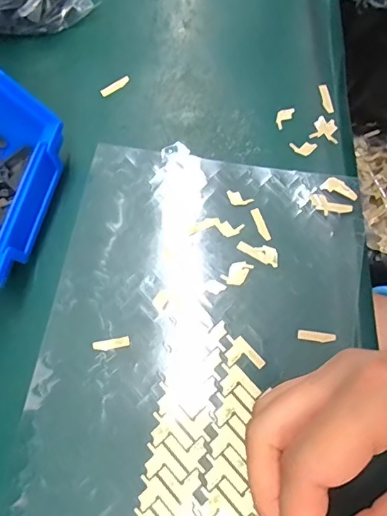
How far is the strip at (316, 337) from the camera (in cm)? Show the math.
Edges: (297, 334), (336, 339)
Actual size ≈ 2.3 cm
Size in the image = √((336 − 297)² + (339 − 334)²) = 39 px
Focal length ≈ 470 px
Distance = focal length × actual size ÷ size in the image = 470 × 2.3 ÷ 39 = 27.7 cm
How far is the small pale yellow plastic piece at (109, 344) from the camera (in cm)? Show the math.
Edges: (92, 347), (130, 341)
Actual size ≈ 2.3 cm
Size in the image = √((130 − 92)² + (347 − 341)²) = 38 px
Distance = focal length × actual size ÷ size in the image = 470 × 2.3 ÷ 38 = 28.4 cm
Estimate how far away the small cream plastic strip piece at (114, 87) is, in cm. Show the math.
Edges: (101, 95), (129, 78)
Actual size ≈ 2.3 cm
Size in the image = √((129 − 101)² + (95 − 78)²) = 33 px
Distance = focal length × actual size ÷ size in the image = 470 × 2.3 ÷ 33 = 32.8 cm
